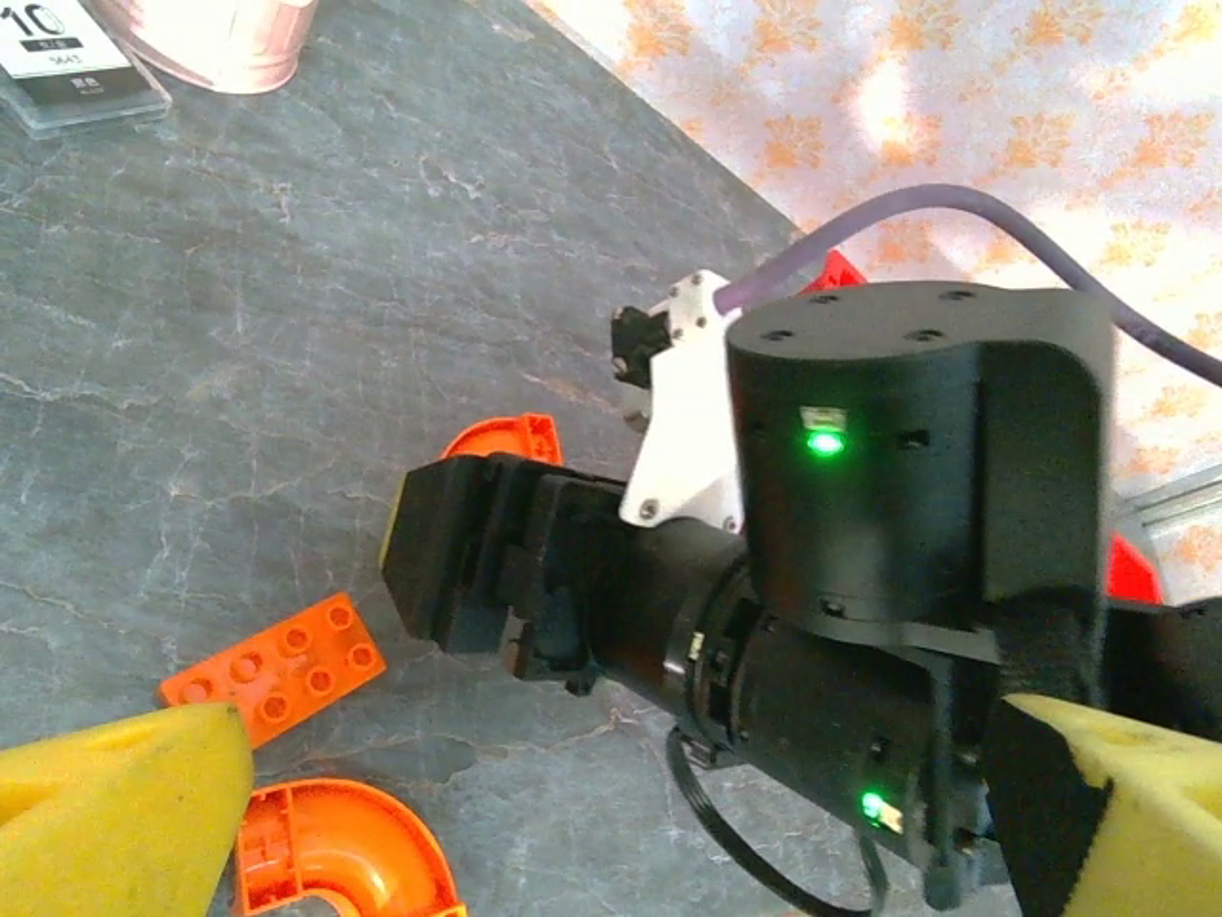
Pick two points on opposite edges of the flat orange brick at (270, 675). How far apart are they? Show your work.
True span ≈ 3.2 cm
Endpoints: (251, 636), (295, 725)
Span in pixels = √((295 - 251)² + (725 - 636)²) = 99 px
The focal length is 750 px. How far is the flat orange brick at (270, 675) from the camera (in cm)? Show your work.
Distance from the camera = focal length × true span / span in pixels = 750 × 3.2 / 99 = 24.2 cm
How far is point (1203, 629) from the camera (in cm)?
15.1
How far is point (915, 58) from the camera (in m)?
0.55
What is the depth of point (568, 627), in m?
0.22
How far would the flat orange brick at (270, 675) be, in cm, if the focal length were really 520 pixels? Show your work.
Distance from the camera = focal length × true span / span in pixels = 520 × 3.2 / 99 = 16.8 cm
